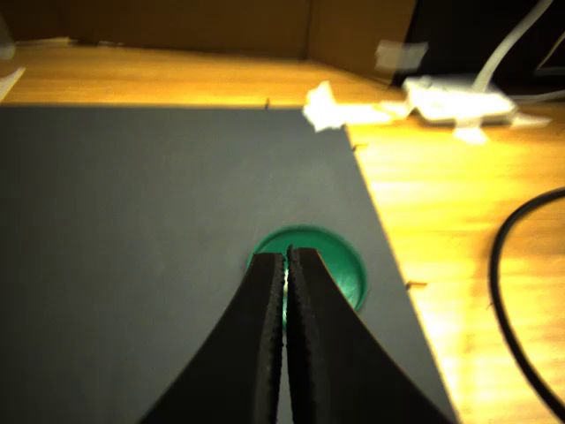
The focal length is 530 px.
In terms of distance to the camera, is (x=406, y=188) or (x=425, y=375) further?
(x=406, y=188)

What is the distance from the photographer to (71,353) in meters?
0.337

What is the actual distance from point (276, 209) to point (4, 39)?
1.290 feet

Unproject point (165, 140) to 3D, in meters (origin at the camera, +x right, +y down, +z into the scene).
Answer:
(-0.112, -0.069, 0.511)

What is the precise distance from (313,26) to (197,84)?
0.516 ft

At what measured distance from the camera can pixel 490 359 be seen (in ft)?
1.173

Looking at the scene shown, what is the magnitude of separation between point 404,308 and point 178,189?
21.2 centimetres

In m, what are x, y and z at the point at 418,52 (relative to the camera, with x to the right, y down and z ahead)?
(0.145, -0.174, 0.585)

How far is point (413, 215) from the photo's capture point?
0.463m

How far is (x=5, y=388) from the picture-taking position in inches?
12.40

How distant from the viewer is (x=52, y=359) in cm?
33.2

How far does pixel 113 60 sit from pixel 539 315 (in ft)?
1.669

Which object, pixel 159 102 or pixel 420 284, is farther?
pixel 159 102

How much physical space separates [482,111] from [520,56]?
9.2cm

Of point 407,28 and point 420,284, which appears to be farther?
point 407,28

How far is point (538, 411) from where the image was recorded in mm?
332

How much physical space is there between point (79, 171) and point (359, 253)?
24.9cm

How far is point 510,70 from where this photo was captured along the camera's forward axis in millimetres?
623

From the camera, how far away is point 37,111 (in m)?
0.527

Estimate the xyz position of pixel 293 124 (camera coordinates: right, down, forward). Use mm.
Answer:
(10, -91, 553)

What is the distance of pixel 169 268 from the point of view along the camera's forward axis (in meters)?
0.395
